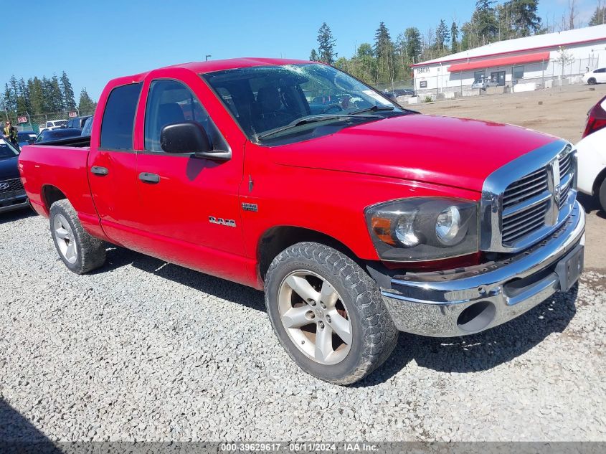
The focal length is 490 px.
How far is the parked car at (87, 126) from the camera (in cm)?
940.6
